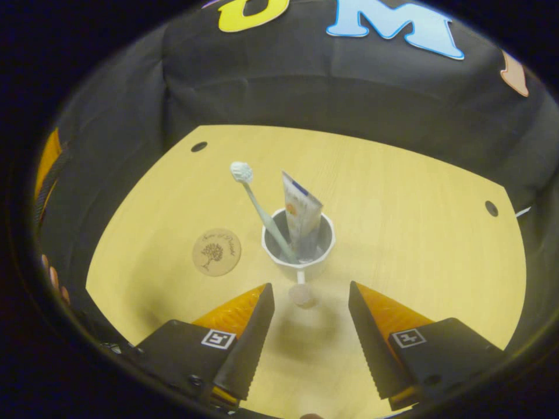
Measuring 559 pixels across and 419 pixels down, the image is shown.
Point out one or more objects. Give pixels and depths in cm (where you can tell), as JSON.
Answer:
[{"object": "cup", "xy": [299, 244], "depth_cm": 19.6}, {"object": "desktop", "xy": [406, 233], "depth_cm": 25.6}, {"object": "toothbrush", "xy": [260, 209]}, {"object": "coaster", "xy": [217, 252], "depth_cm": 29.2}, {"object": "toothpaste", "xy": [301, 218], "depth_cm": 15.7}]

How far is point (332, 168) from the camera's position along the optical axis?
376 mm

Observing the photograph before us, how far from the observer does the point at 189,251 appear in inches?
11.90

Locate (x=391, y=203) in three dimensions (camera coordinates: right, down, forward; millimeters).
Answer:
(201, -13, 296)

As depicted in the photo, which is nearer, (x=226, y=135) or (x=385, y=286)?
(x=385, y=286)

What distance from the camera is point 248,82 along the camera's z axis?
47.6cm

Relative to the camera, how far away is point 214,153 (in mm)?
481

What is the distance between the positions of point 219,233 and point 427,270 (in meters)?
0.352

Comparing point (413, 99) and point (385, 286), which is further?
point (413, 99)

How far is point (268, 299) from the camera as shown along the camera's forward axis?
133 millimetres

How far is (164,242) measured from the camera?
32.1 centimetres

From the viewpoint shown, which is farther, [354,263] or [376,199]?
[376,199]

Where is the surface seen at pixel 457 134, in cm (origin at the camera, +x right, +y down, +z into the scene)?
(45.4, -24.3, 28.3)

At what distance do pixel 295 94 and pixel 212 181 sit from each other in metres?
0.371

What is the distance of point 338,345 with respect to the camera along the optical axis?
17.5 cm

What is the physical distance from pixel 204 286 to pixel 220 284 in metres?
0.032

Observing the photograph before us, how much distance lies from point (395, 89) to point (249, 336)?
0.555 meters

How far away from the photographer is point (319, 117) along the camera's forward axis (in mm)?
492
